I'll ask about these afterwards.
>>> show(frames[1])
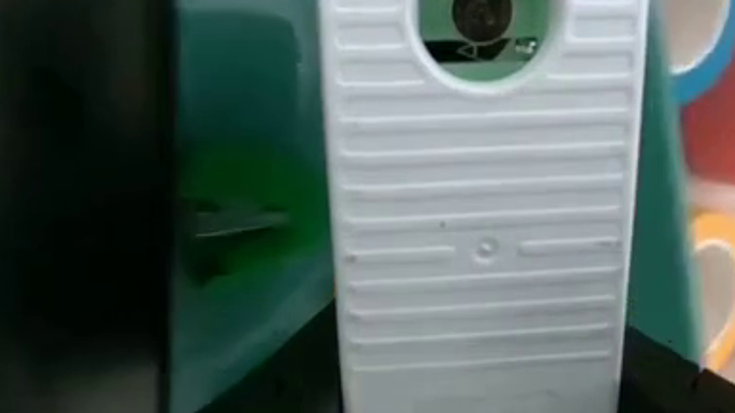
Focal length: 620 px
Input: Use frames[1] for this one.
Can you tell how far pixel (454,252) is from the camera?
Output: About 66 millimeters.
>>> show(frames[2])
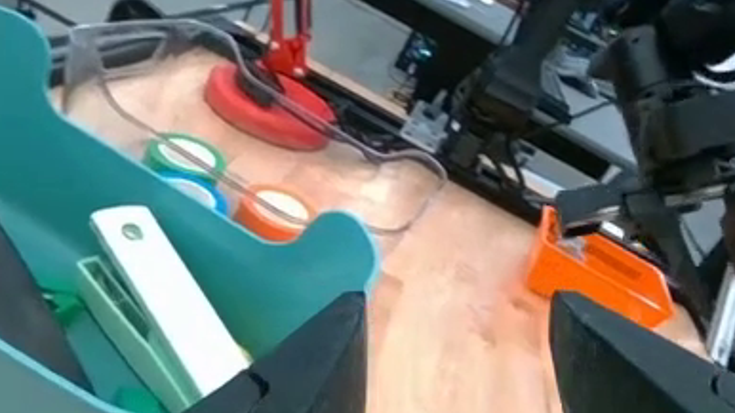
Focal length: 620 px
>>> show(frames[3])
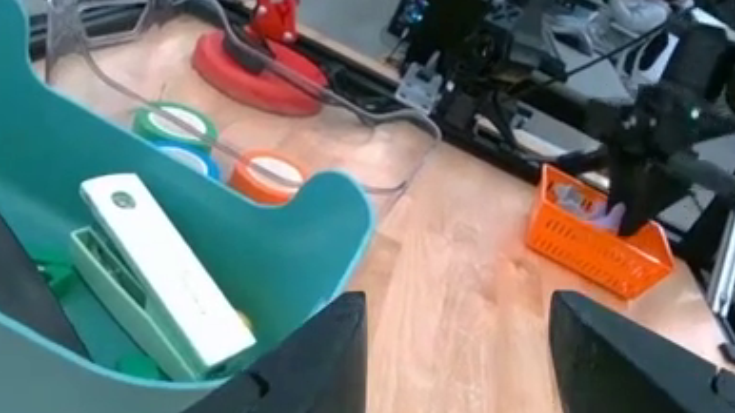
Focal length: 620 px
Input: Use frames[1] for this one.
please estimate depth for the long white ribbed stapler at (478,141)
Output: About 63 millimeters.
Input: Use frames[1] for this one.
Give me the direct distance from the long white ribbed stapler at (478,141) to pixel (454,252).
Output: About 12 millimeters.
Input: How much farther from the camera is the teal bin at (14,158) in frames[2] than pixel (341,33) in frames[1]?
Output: 316 millimeters.
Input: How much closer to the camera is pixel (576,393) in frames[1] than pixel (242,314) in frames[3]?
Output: 293 millimeters.
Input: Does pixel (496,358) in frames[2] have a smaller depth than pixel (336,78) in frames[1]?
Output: Nope.
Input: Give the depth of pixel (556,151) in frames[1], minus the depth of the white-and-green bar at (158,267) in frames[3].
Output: -257 millimeters.
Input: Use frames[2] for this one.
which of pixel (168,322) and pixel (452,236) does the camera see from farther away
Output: Pixel (452,236).
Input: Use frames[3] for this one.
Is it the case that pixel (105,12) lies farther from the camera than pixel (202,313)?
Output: Yep.
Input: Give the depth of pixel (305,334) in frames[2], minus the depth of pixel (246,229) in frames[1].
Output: -51 millimeters.
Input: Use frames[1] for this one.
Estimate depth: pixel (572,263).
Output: About 66 millimeters.
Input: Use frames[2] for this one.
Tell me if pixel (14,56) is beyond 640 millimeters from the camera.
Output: Nope.
